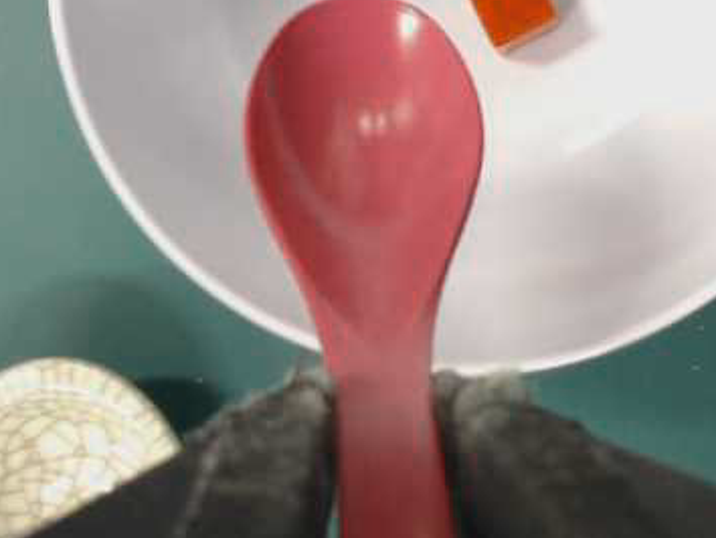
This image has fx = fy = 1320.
I want to know how far point (85, 191) is from the camera. In centimetres, please. Leave out the unit.
Answer:
31.5
What's the depth of point (492, 286) in this frame, in centimetres? Leave out the unit.
Answer:
25.9
distance from camera to point (199, 112), in centimetres? Leave out the unit.
Answer:
26.9
What's the 3D distance point (199, 112) to point (565, 53), in centimetres? Leave out the unit.
Answer:
7.9
If you stretched a string from point (654, 367) straight to point (492, 286), how long would it be, in centimetres? Leave out the unit.
Answer:
5.7
Let me know the depth of point (628, 49). In centimetres, please. Leave out the unit.
Answer:
28.1
